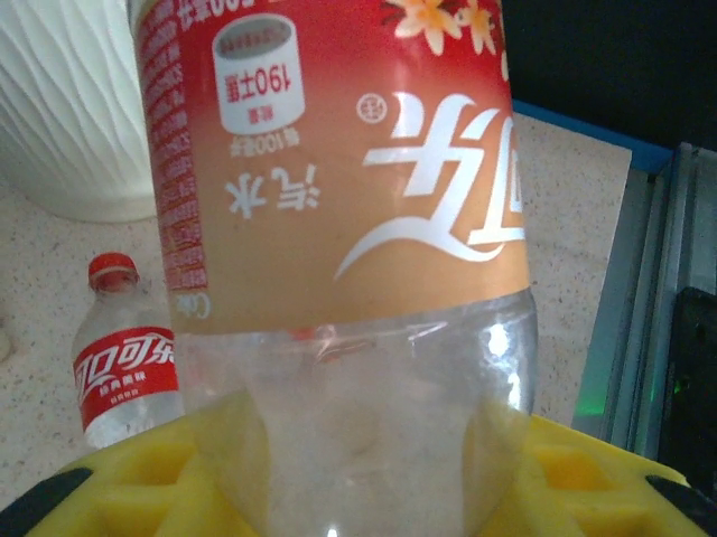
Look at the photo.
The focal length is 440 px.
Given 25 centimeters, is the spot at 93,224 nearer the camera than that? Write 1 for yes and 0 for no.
0
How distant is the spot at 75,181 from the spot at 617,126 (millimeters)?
554 millimeters.
